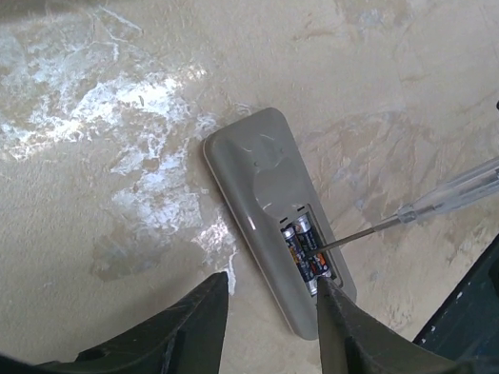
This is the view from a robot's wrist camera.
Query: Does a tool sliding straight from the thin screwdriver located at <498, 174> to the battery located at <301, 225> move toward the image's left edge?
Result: yes
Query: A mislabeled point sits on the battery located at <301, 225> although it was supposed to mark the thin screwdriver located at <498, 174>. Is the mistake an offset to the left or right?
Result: left
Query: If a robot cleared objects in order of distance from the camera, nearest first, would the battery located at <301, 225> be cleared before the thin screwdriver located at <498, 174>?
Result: no
